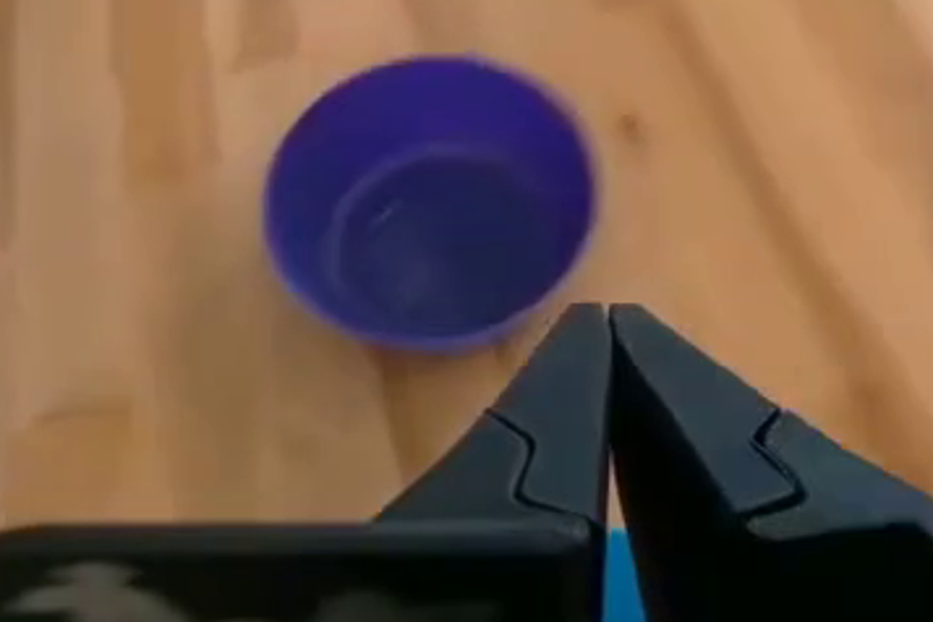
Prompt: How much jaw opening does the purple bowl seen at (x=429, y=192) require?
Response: About 119 millimetres

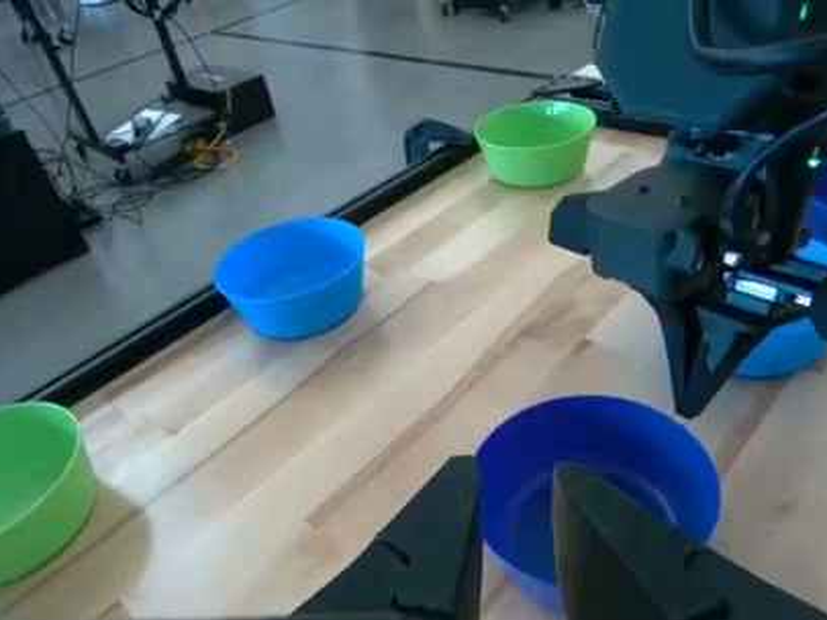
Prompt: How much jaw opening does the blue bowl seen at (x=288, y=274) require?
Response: About 117 millimetres

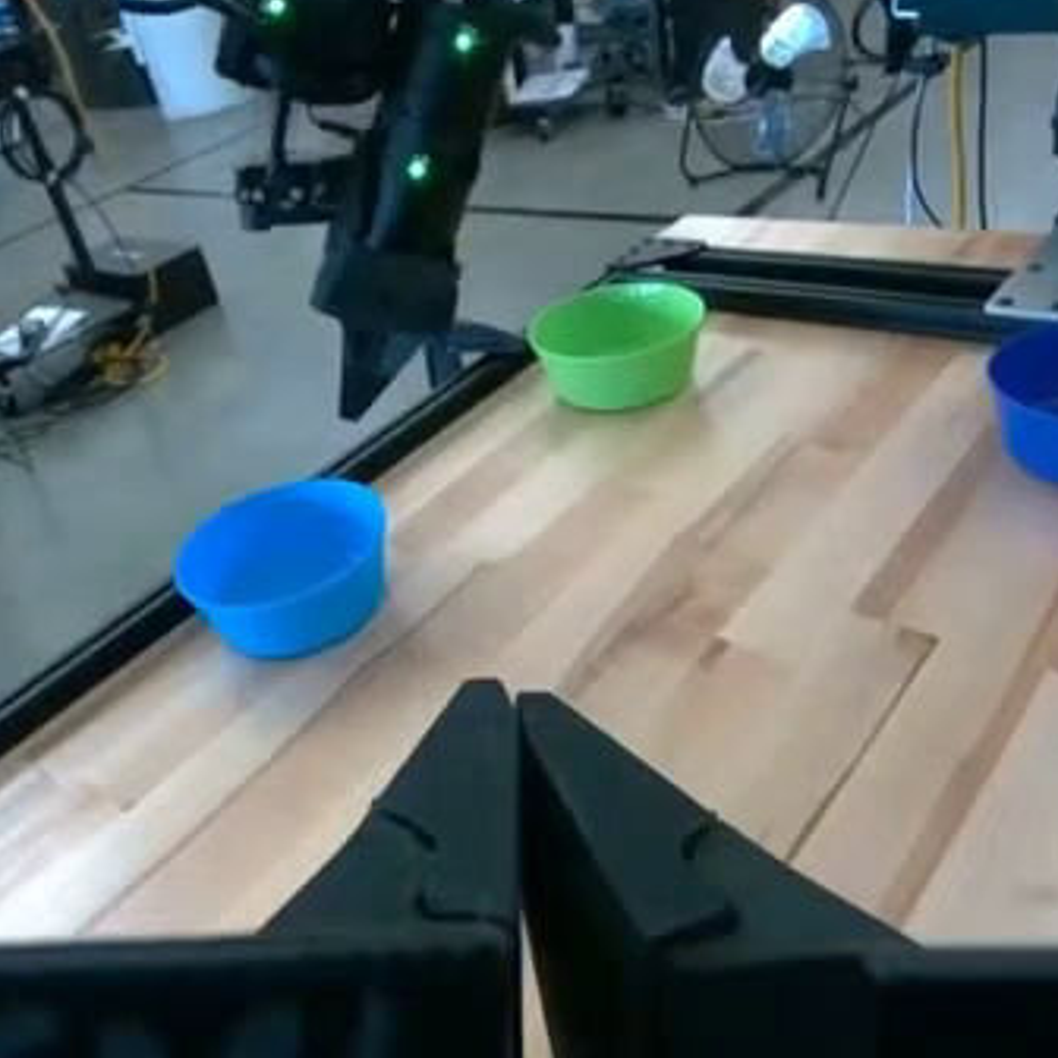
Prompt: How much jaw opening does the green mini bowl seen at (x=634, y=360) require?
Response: About 111 millimetres

